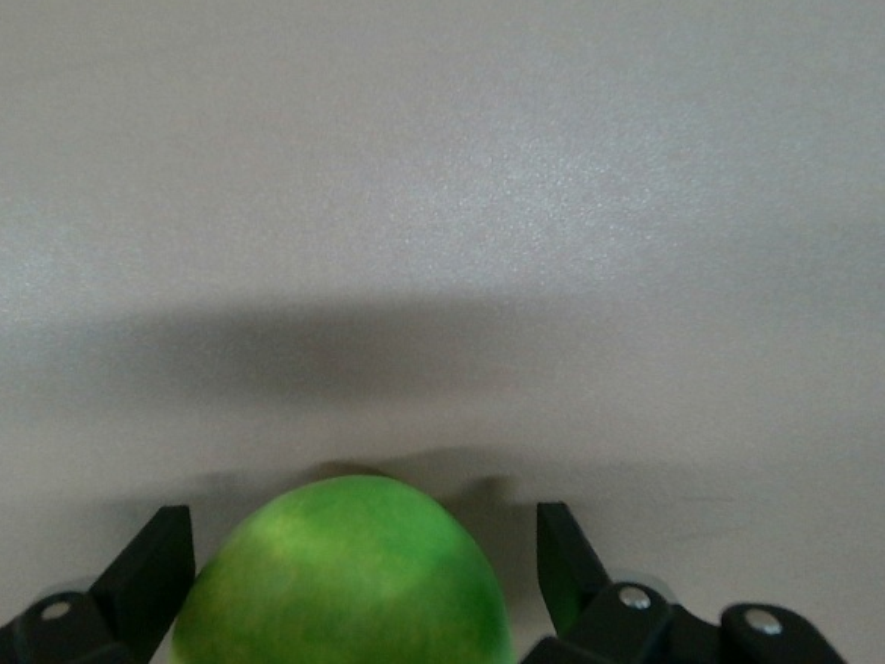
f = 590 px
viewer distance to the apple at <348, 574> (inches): 5
